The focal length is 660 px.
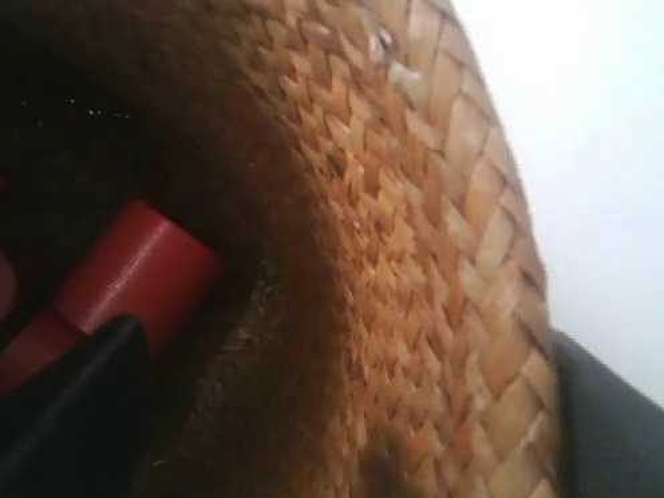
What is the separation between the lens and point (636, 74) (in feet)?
1.276

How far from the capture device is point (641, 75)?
390 millimetres

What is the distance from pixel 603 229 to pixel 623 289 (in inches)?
1.40

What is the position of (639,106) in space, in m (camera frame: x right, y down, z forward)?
(0.182, -0.085, 0.387)

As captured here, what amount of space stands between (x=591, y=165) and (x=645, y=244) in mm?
55

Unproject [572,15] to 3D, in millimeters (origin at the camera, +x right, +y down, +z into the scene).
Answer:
(142, -138, 383)

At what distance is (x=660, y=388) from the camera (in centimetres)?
37.5

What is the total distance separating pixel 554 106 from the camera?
376 mm

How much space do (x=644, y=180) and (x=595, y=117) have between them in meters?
0.047

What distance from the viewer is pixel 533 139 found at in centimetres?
37.1

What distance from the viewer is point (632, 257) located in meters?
0.378

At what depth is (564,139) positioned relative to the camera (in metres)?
0.375

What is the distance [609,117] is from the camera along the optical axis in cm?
38.3

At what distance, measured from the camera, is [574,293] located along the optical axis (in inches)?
14.51

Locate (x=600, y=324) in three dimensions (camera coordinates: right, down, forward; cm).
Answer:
(14.9, 4.2, 37.0)

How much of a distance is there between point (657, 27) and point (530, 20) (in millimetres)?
85
